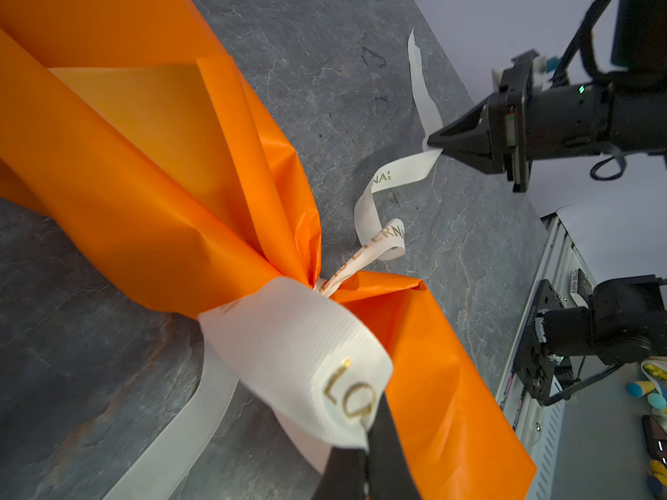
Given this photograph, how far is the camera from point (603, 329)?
12.33 inches

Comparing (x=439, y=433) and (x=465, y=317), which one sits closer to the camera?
(x=439, y=433)

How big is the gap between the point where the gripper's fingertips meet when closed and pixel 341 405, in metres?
0.025

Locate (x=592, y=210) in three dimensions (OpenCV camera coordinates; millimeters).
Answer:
(548, -78, 544)

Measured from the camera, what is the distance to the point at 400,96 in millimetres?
396

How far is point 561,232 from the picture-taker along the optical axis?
22.52 inches

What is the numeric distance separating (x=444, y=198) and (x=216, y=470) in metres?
0.356

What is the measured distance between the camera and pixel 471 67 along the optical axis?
0.524 metres

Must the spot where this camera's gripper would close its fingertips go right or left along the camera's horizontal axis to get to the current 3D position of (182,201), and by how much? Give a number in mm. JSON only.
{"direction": "left", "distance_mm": 69}

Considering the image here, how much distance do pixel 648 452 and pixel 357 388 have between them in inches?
30.89

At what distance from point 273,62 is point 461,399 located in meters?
0.324

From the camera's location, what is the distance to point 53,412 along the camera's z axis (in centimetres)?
15.5

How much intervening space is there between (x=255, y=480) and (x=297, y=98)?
0.304 meters

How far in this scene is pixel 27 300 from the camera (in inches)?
6.40

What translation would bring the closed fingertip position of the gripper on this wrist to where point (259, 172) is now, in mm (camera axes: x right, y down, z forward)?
(-42, -83, 39)

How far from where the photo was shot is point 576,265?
1.836ft

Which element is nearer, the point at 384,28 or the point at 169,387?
the point at 169,387

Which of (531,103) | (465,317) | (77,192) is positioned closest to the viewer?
(77,192)

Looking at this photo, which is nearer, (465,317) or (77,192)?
(77,192)

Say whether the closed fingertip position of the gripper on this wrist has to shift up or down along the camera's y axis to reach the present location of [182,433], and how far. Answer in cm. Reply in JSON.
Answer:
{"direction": "down", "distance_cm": 5.1}

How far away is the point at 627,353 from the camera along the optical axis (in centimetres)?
29.6

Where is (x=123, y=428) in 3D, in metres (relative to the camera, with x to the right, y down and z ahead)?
(-0.112, 0.090, 0.165)

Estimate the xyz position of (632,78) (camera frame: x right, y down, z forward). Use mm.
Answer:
(209, -113, 175)

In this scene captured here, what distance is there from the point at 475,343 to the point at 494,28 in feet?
1.695

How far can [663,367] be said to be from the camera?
566 millimetres

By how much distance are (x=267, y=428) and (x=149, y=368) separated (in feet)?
0.269

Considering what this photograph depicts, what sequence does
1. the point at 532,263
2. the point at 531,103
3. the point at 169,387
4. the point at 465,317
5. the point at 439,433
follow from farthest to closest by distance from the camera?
the point at 532,263, the point at 465,317, the point at 531,103, the point at 169,387, the point at 439,433
